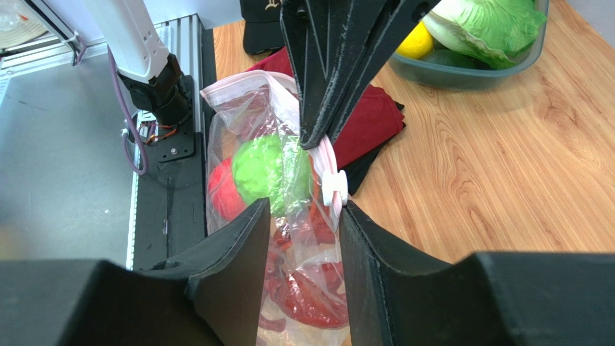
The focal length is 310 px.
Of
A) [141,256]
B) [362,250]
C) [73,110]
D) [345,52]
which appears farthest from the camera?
[73,110]

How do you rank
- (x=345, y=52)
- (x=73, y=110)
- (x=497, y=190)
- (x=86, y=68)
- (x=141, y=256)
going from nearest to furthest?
1. (x=345, y=52)
2. (x=497, y=190)
3. (x=141, y=256)
4. (x=73, y=110)
5. (x=86, y=68)

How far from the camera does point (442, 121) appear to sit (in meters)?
0.516

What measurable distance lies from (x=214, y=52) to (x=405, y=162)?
49.5 centimetres

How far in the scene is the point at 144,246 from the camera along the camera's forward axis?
0.489 meters

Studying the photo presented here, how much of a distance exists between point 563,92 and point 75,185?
34.10 inches

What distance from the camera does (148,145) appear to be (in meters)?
0.578

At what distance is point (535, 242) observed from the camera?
0.410 m

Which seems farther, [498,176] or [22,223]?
[22,223]

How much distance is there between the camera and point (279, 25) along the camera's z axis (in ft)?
2.063

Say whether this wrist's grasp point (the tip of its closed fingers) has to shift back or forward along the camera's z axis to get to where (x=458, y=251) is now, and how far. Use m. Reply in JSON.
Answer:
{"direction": "forward", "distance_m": 0.271}

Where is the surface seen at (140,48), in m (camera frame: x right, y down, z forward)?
(-0.221, -0.166, 0.415)

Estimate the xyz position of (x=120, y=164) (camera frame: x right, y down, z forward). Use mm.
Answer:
(-340, -14, 571)

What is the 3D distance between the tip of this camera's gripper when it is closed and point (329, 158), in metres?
0.028

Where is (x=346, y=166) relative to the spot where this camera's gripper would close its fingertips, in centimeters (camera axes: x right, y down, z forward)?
(6.7, -2.5, 33.3)

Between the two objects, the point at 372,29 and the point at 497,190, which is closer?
the point at 372,29

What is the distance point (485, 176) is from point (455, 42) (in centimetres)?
22.1

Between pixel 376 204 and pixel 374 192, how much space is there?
0.020 meters

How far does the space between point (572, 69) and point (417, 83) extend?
0.844 ft

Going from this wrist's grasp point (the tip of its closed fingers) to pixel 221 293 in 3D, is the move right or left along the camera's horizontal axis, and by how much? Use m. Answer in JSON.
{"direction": "left", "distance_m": 0.017}

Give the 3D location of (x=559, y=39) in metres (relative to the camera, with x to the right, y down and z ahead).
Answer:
(0.466, -0.241, 0.557)

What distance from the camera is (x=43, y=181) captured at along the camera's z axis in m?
0.581

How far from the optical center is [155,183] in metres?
0.539

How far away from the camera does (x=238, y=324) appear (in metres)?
0.082

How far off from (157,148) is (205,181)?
0.117m

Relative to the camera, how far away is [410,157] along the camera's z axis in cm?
49.4

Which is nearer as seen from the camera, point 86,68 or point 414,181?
point 414,181
